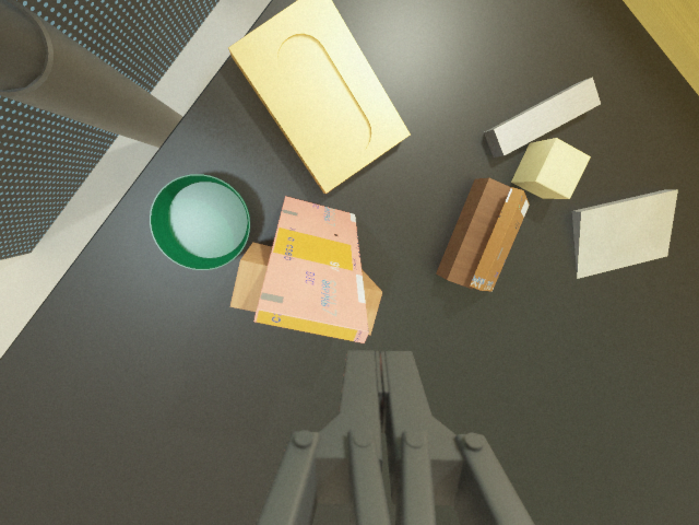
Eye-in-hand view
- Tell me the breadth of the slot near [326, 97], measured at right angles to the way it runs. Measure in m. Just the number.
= 0.054
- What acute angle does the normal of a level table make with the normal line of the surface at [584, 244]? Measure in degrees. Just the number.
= 10
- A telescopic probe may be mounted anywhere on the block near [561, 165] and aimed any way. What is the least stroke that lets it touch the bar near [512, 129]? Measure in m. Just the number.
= 0.006
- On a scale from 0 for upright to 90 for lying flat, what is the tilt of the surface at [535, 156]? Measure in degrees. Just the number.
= 0
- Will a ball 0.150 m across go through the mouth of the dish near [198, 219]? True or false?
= False
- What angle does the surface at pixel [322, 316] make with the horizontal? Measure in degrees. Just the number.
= 66
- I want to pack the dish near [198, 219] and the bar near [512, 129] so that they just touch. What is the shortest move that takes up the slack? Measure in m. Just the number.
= 0.300
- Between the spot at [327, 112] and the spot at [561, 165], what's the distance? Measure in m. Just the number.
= 0.276
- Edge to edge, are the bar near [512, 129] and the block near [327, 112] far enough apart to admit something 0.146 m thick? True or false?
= False
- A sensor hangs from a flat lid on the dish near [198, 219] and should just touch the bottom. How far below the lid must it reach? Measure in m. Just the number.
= 0.039
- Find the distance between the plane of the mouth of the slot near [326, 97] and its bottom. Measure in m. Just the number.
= 0.004
